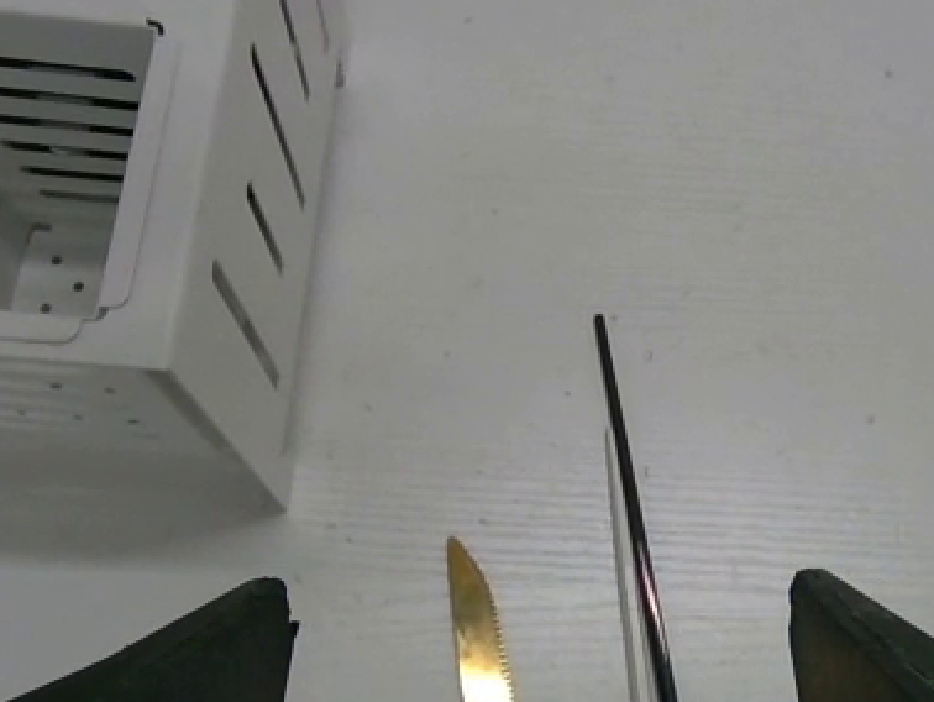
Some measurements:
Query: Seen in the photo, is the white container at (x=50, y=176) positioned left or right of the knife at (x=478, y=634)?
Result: left
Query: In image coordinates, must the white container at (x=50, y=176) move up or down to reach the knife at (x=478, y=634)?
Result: down
